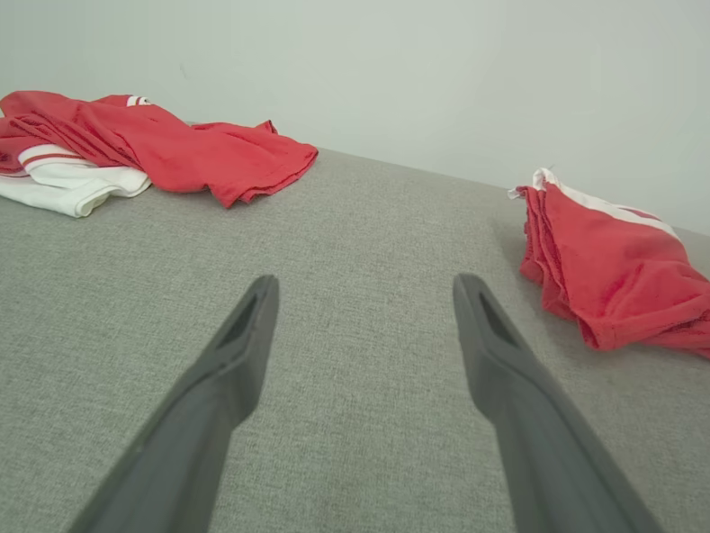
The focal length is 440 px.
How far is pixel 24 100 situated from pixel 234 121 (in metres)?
0.37

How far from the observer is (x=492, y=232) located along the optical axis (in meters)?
0.39

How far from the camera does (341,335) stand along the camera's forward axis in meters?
0.25

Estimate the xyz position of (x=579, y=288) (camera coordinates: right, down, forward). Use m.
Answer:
(0.147, 0.014, 0.278)

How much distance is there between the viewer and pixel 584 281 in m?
0.28

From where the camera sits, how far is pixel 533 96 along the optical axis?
64.2 centimetres

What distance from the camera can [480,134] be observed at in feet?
2.22

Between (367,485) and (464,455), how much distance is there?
0.05 metres

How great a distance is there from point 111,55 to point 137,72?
0.148ft

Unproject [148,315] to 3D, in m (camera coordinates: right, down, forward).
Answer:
(-0.117, 0.028, 0.245)

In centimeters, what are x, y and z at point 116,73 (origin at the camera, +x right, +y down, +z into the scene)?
(-37.5, -30.5, 68.0)

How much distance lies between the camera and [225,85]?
677mm

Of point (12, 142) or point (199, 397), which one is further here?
point (12, 142)

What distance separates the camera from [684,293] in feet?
0.93

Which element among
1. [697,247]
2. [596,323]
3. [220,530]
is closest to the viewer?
[220,530]

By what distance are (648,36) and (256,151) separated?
0.58m

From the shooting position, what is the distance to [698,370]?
280mm

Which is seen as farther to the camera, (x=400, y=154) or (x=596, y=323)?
(x=400, y=154)

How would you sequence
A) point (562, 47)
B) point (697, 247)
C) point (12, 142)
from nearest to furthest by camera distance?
point (12, 142) < point (697, 247) < point (562, 47)

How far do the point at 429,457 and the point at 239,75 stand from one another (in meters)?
0.64

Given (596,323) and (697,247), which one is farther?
(697,247)

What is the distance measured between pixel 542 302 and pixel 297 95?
517 mm

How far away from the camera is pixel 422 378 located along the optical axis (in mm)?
241
